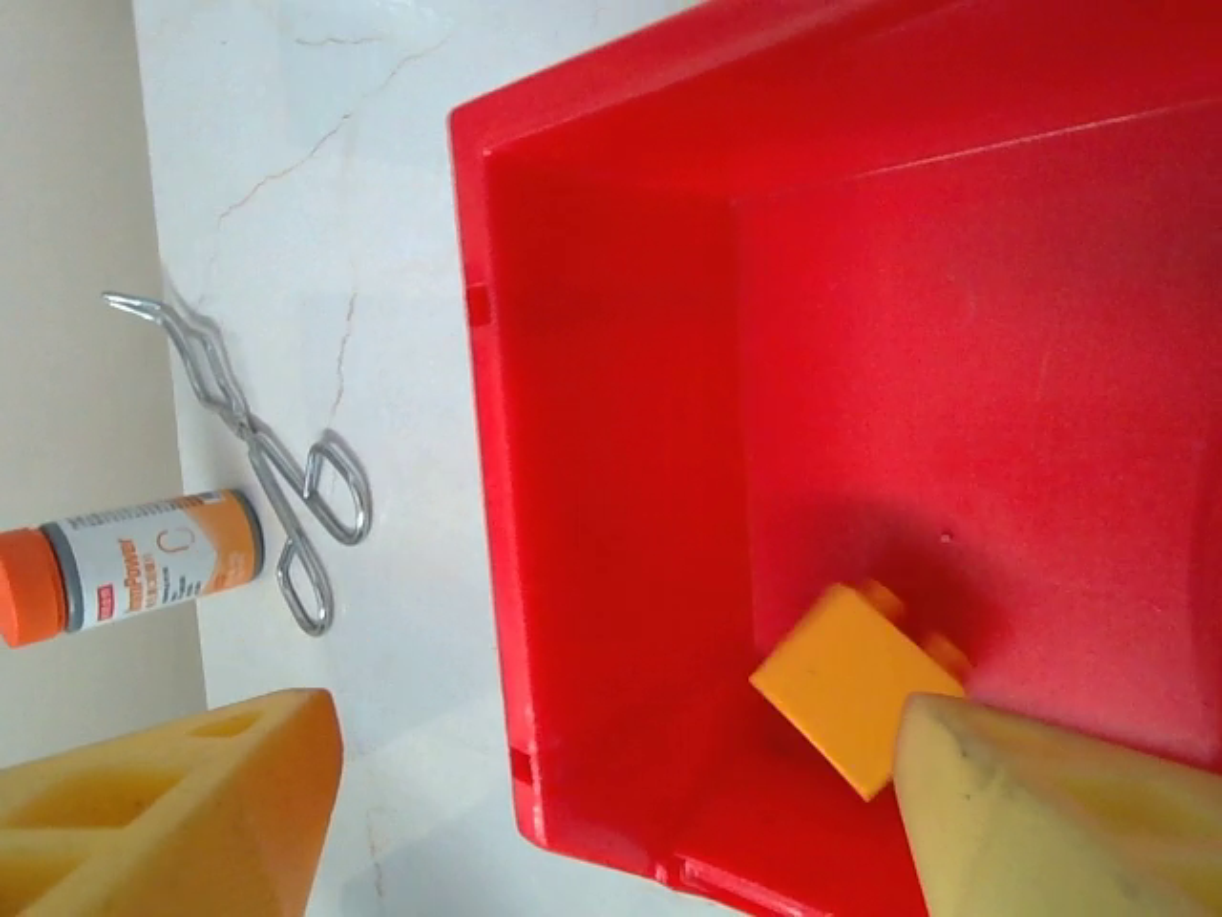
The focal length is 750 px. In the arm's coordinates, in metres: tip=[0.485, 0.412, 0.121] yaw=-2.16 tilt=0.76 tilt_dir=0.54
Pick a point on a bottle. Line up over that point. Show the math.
Bottle: at (130, 568)
Where the gripper would land: (899, 556)
Gap right in the image: about -0.331 m
Gap up in the image: about -0.061 m
Image right, in the arm's axes = (cos(yaw), sin(yaw)) = (cos(-2.16), sin(-2.16)) = (-0.556, -0.831)
Image up, in the arm's axes = (-sin(yaw), cos(yaw)) = (0.831, -0.556)
Move = gap right * image right + gap up * image up = -0.331 * (-0.556, -0.831) + (-0.061) * (0.831, -0.556) = (0.133, 0.309) m
Target = tip + move = (0.485, 0.412) + (0.133, 0.309) = (0.618, 0.721) m
Length of the move = sqrt(0.133^2 + 0.309^2) = 0.336 m
Lined up already (within 0.02 m)? 0.336 >= 0.02, so no
